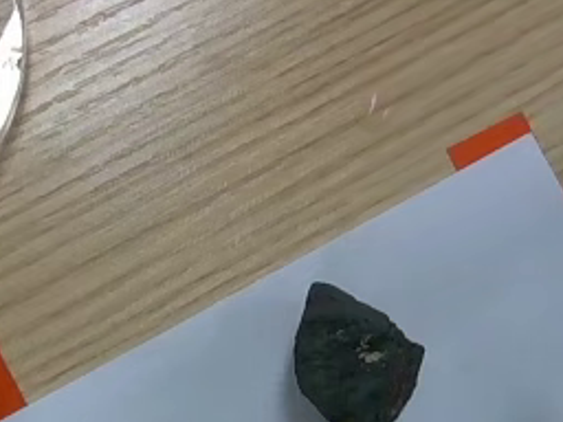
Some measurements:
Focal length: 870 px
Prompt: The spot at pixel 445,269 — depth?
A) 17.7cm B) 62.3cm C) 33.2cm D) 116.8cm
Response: A

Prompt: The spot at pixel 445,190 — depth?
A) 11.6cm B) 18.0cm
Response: B

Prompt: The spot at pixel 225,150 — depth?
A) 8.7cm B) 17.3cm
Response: B

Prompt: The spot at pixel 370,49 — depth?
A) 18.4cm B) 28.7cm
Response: A

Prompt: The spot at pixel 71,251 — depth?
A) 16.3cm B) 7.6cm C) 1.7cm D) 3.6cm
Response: A

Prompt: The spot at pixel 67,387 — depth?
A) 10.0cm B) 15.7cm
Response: B

